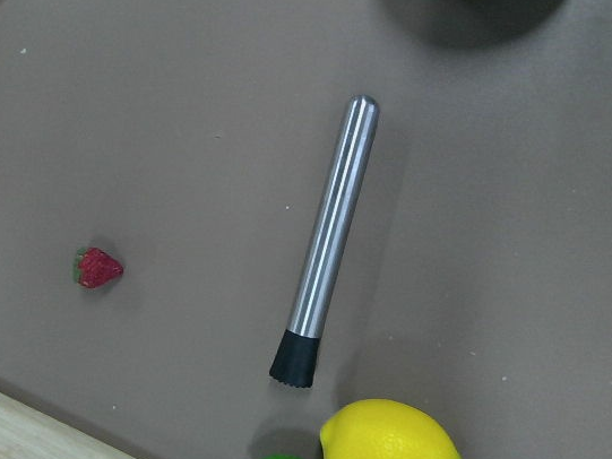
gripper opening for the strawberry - 36 mm.
